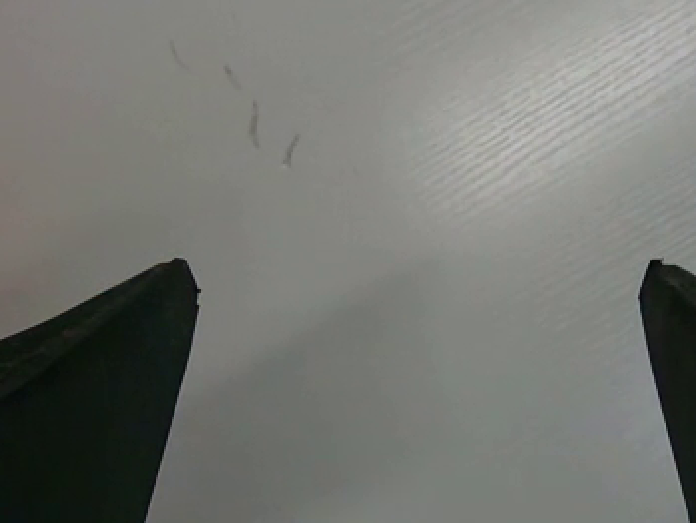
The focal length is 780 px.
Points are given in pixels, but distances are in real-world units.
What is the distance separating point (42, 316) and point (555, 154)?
0.670ft

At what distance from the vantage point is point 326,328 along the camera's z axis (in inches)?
12.16

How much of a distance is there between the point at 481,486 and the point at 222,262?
134 mm

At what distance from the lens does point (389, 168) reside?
30.5 cm

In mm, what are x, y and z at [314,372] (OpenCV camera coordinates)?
(-12, 42, 310)

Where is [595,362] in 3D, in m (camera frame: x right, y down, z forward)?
(0.100, 0.041, 0.311)

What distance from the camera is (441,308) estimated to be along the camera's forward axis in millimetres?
309

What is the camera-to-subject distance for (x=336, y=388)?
12.22 inches

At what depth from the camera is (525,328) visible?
0.310 metres

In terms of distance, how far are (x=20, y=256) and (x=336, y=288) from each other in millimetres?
116

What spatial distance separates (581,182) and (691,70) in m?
0.067

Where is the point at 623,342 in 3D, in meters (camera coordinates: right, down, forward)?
(0.112, 0.033, 0.311)

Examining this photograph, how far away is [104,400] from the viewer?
0.393 ft

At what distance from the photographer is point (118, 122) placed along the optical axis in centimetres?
30.2

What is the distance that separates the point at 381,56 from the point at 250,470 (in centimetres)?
16.6

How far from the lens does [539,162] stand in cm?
30.5

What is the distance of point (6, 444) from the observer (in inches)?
3.77

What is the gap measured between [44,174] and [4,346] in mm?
209
